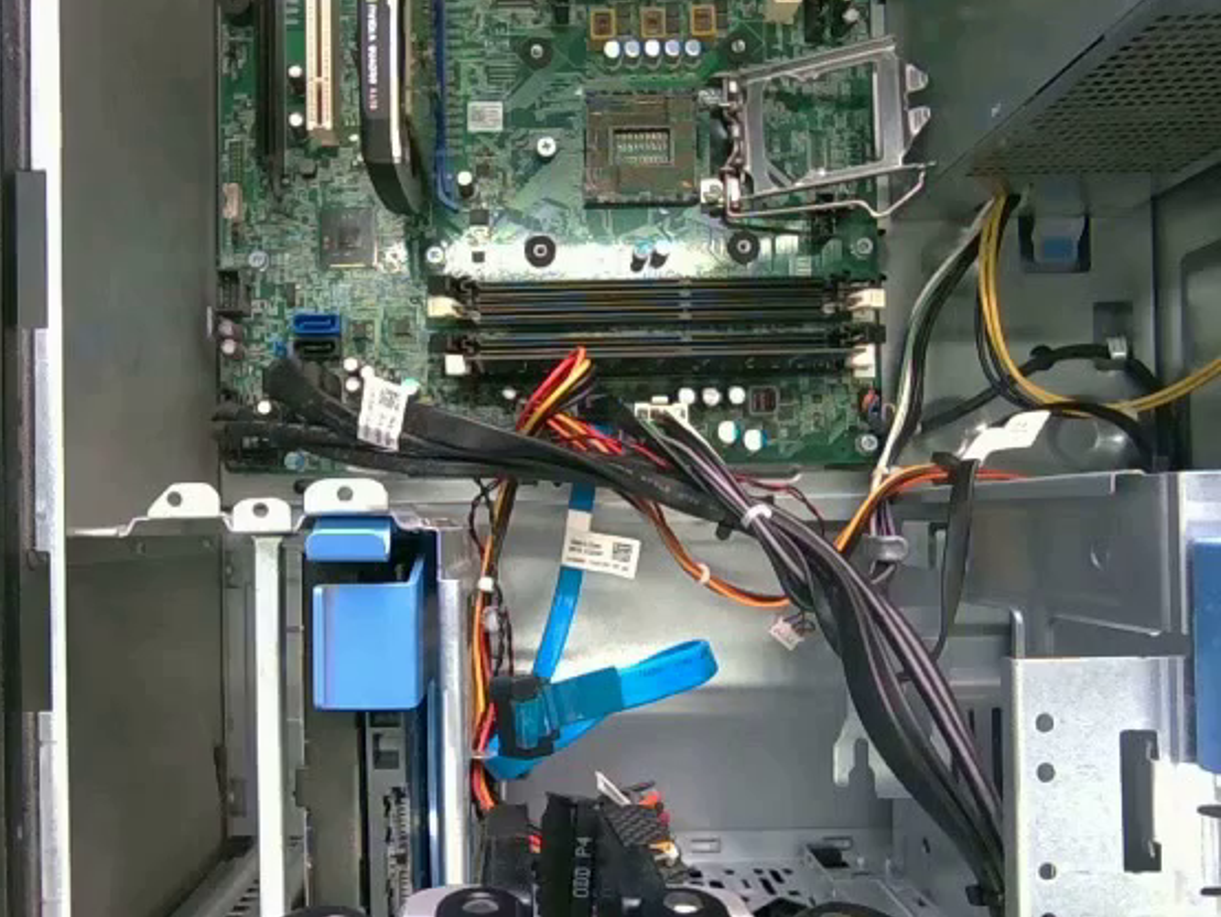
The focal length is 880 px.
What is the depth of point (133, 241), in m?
0.249
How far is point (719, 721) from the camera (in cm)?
33.8
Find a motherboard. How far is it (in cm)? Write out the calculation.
Pixel: (488, 170)
Edge pixels: (219, 207), (880, 220)
Apparent span = sqrt((880 - 219)^2 + (220 - 207)^2) = 661 px
Actual span ≈ 24.4 cm
Distance from the camera = focal length * actual span / apparent span = 880 * 24.4 / 661 = 32.5 cm
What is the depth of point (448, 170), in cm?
32.3
